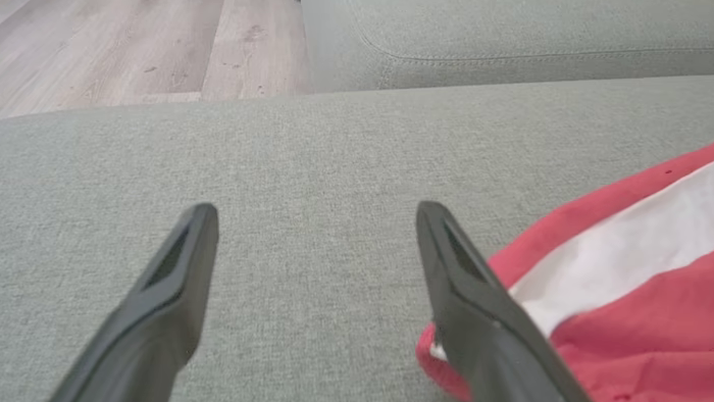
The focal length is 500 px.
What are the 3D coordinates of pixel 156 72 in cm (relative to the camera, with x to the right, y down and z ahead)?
(-51.8, -33.2, 123.8)

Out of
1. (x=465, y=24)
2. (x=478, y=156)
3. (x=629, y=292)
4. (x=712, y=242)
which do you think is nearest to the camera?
(x=629, y=292)

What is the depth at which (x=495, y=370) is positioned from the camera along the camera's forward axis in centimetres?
7.5

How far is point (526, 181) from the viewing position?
0.274 m

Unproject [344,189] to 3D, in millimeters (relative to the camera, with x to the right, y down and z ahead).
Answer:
(-7, -7, 268)

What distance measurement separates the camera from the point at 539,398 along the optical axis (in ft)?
0.219

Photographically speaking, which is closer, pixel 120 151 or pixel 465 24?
pixel 120 151

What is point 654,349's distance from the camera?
166 millimetres

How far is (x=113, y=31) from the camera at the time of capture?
1.462 metres

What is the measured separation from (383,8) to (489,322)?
0.589 m

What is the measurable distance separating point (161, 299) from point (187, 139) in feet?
0.863

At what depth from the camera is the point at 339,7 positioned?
69.4 cm

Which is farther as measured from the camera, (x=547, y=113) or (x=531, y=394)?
(x=547, y=113)

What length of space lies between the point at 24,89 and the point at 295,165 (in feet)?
3.951

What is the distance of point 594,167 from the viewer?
28.4 cm

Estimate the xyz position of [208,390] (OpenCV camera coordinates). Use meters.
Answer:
(-0.054, 0.068, 0.178)

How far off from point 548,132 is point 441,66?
232 millimetres

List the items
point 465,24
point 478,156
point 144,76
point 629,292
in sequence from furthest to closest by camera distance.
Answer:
point 144,76, point 465,24, point 478,156, point 629,292

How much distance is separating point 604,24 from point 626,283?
0.471 metres

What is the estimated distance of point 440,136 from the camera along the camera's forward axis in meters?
0.316

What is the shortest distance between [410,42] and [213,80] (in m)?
0.791

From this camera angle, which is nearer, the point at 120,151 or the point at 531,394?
the point at 531,394

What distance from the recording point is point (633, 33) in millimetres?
562
